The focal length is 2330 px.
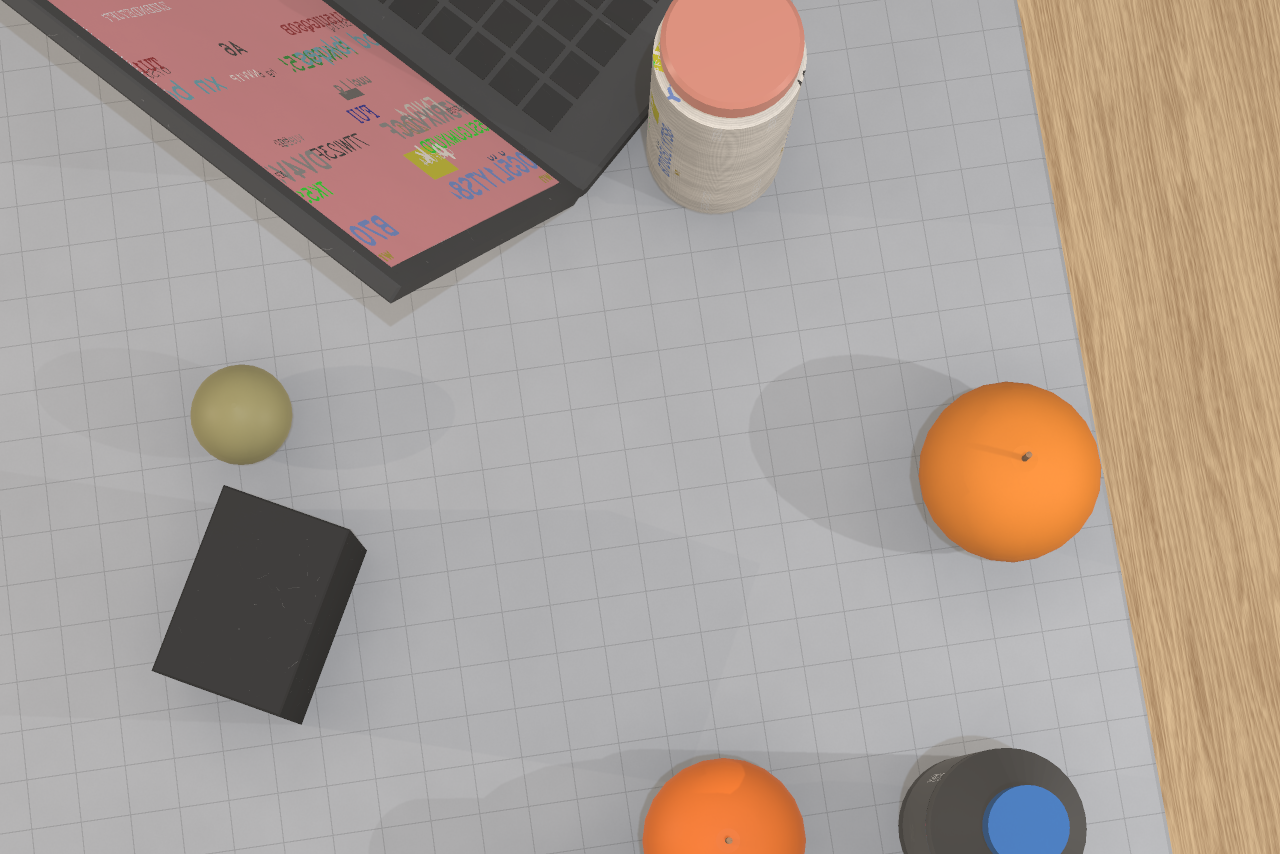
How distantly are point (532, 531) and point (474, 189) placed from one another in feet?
0.505

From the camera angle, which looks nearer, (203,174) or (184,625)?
(184,625)

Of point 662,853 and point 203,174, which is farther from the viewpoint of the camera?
point 203,174

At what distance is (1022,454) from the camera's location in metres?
0.948

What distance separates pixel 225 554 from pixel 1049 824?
0.339 m

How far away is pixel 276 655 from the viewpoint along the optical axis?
92.6cm

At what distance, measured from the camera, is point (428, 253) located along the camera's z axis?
2.894 ft

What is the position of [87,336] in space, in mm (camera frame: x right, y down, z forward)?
(-242, -40, 1020)

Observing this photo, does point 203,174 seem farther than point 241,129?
Yes

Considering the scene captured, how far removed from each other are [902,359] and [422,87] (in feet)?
0.790

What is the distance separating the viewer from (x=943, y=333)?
1027mm

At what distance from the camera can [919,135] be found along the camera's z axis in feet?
3.421

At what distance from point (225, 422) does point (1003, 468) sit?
0.322m

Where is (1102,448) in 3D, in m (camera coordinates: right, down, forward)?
(0.361, 0.017, 1.822)

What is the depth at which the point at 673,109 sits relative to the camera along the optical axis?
0.912 meters

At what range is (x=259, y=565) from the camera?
0.932 meters

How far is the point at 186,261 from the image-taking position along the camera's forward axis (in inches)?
40.42
